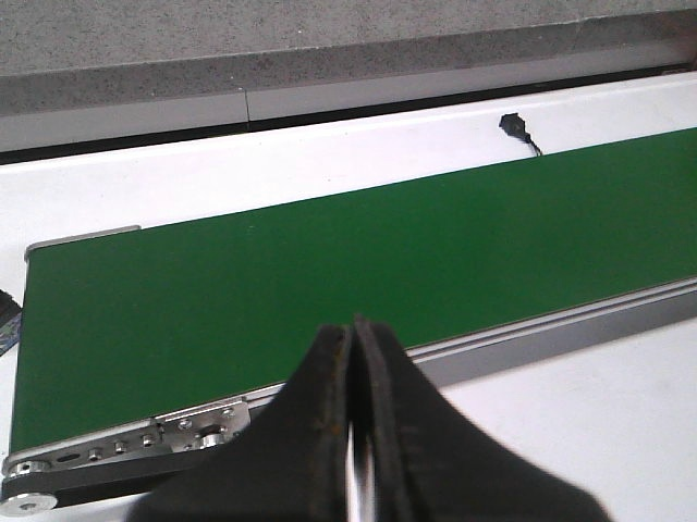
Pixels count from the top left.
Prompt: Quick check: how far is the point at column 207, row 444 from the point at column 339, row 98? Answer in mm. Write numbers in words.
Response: Four hundred millimetres.

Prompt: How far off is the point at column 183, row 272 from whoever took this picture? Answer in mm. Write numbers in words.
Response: Three hundred eighty millimetres.

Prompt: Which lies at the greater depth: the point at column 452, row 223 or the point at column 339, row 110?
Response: The point at column 339, row 110.

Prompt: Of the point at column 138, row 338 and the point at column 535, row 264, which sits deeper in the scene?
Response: The point at column 535, row 264.

